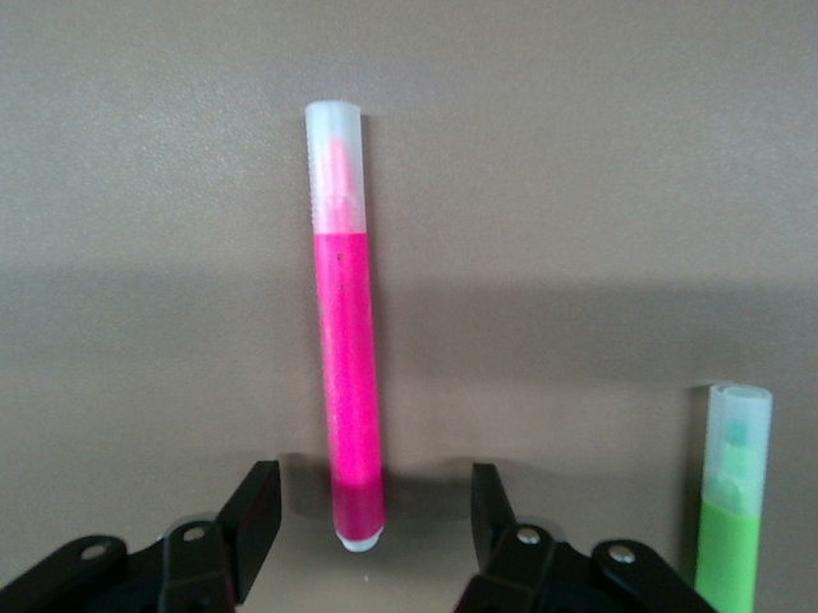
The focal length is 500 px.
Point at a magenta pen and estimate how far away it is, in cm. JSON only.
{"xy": [349, 383], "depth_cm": 14.3}
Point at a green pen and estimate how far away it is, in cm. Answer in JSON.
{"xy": [733, 498], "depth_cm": 14.3}
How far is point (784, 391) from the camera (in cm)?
14.7
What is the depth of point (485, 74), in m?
0.139
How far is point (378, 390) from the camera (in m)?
0.155
